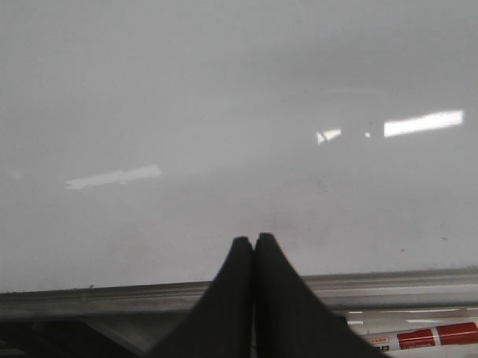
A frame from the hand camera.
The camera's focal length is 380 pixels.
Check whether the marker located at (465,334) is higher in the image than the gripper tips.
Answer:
no
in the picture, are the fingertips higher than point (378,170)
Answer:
no
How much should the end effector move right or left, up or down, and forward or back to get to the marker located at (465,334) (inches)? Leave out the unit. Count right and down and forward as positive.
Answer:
7, 7, 6
